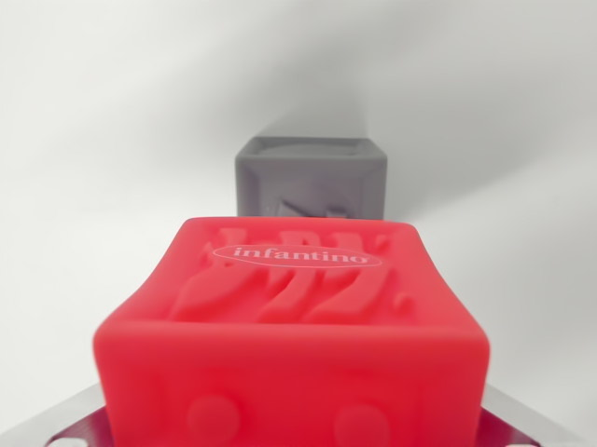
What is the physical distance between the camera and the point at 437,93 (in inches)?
8.22

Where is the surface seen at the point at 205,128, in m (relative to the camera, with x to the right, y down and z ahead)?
(-0.046, -0.044, 0.215)

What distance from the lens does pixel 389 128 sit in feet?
0.70

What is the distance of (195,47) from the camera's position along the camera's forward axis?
0.20 metres

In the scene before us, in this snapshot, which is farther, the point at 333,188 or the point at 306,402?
the point at 333,188

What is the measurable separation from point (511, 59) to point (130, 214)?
18.7 centimetres

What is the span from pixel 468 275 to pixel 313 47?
0.13m

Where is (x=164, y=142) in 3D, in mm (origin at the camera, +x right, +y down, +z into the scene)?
(-65, -38, 218)

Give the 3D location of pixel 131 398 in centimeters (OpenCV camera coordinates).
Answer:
(-2.6, 2.6, 7.2)

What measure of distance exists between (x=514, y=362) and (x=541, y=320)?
0.03 m

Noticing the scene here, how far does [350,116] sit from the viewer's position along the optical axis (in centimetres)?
21.2

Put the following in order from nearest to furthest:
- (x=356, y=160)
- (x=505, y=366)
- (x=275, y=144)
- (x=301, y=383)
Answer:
(x=301, y=383) → (x=356, y=160) → (x=275, y=144) → (x=505, y=366)

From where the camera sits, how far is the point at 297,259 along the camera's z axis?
0.296ft

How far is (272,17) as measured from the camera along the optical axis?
7.90 inches

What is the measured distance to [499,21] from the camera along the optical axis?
0.20 m

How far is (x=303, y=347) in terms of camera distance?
69 mm

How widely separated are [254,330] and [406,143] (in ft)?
0.54

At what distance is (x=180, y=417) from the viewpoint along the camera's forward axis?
7.3 cm

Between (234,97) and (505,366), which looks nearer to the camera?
(234,97)

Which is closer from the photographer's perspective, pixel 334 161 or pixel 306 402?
pixel 306 402

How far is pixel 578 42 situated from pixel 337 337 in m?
0.20

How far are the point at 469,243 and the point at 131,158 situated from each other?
165 millimetres

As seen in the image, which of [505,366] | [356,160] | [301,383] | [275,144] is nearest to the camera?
[301,383]
